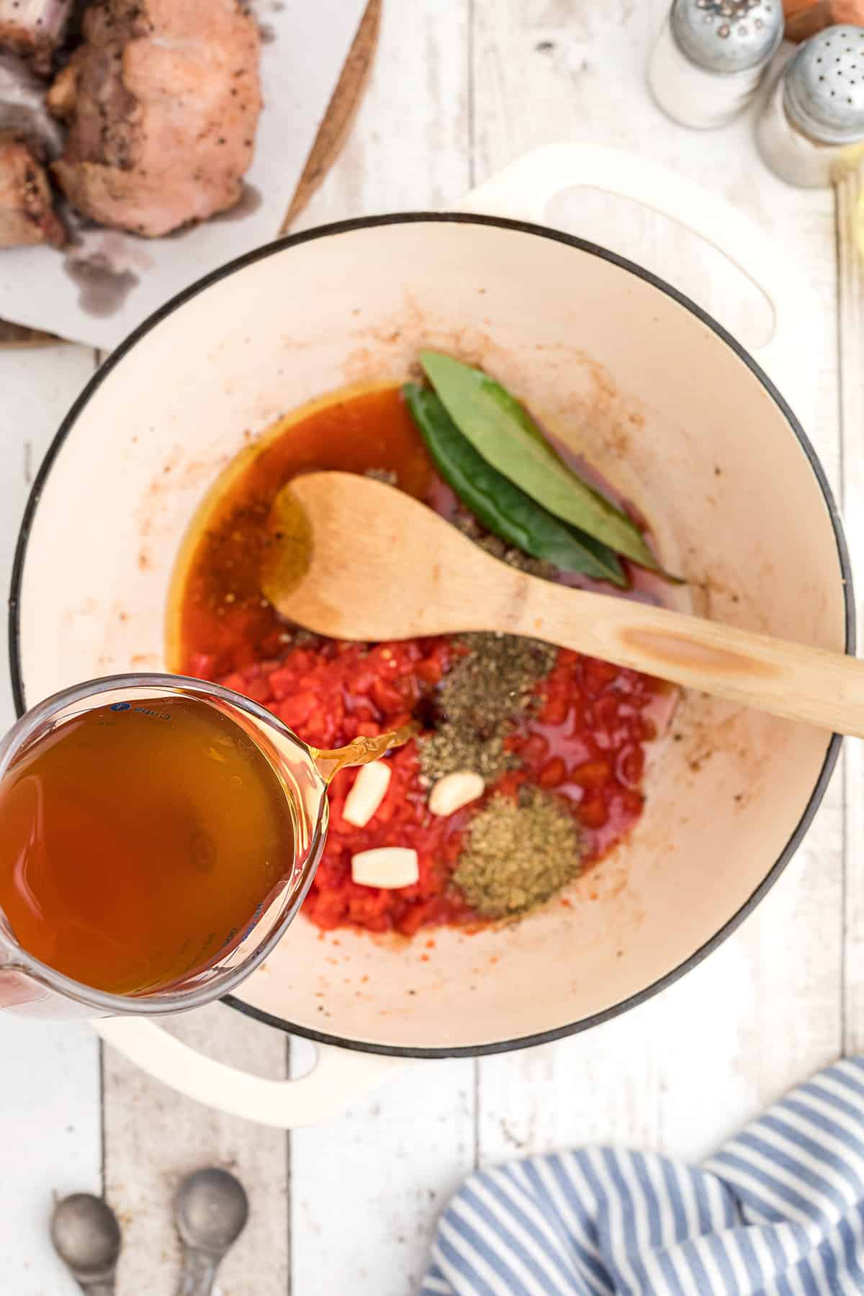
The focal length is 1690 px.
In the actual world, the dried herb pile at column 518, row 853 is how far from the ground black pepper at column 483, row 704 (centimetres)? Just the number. 5.3
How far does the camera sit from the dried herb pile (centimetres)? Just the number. 58.4
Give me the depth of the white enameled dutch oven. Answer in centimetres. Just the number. 59.0
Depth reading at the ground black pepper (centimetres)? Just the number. 58.6
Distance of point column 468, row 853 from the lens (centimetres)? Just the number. 58.5
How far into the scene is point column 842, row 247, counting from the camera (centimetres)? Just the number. 59.4
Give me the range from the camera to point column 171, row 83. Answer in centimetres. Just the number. 55.2
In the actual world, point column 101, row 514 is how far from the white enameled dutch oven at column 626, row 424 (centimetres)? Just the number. 18.4
